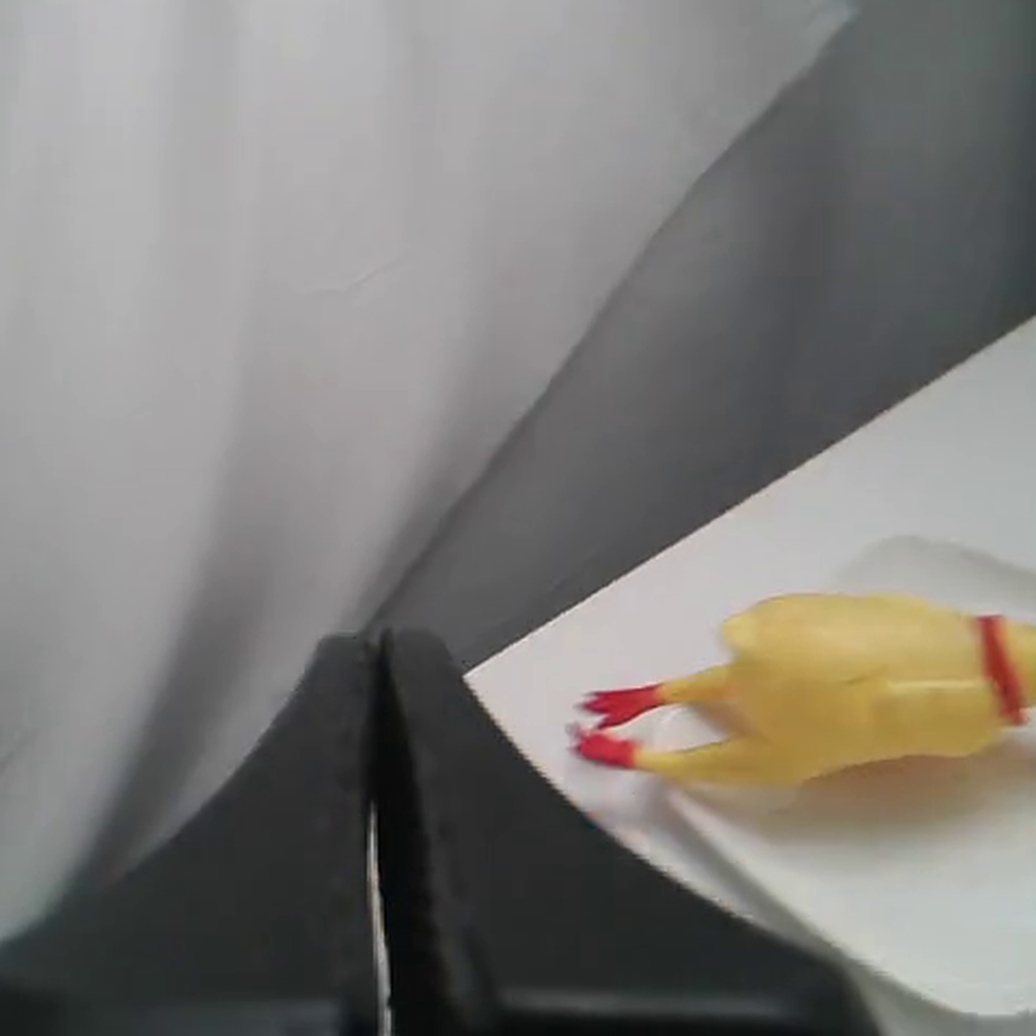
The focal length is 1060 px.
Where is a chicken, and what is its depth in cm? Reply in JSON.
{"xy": [836, 680], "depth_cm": 49.7}
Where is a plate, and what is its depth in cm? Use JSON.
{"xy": [922, 864], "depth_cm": 49.6}
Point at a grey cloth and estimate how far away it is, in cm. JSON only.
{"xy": [875, 232], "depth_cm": 97.8}
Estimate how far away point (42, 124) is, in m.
0.743
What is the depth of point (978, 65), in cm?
93.0
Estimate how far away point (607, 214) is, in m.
0.897
